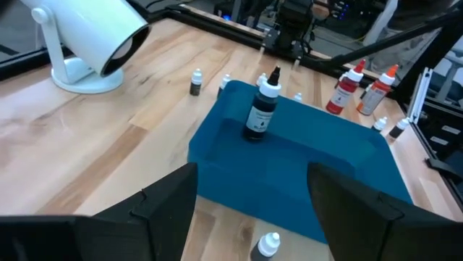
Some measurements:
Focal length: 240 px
1. Give the up/down error between the gripper's forward axis and the tray at (249, 210), measured in the wrist camera view. (in cm) No need to be exact.
down by 12
2. Where along the depth axis is the tray at (249, 210), counting from the camera? (in cm) No need to be exact.
27
